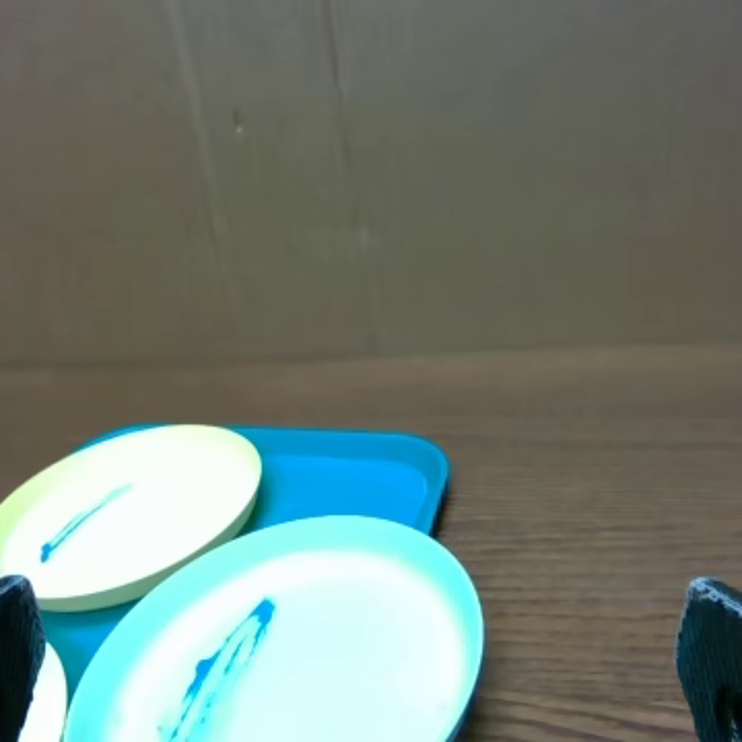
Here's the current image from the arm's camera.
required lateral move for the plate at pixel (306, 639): Left.
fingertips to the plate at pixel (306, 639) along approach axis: 17 cm.
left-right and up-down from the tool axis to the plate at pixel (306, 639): 3 cm left, 19 cm down.
